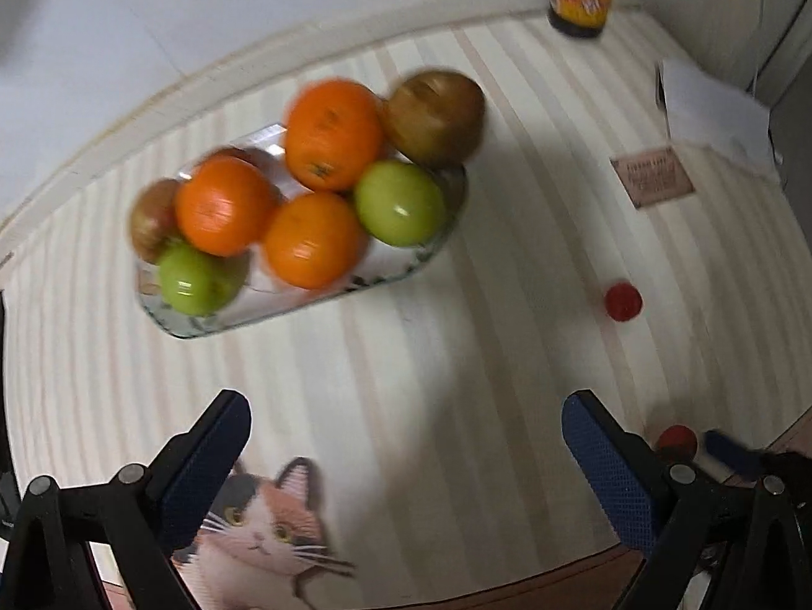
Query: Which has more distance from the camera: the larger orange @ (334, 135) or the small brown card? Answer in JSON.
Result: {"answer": "small brown card"}
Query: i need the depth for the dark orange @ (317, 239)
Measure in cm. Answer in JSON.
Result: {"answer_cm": 21.4}
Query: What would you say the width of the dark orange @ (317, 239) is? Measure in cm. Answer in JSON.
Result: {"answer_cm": 6.0}
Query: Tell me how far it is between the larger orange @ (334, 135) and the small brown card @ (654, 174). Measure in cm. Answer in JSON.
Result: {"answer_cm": 25.4}
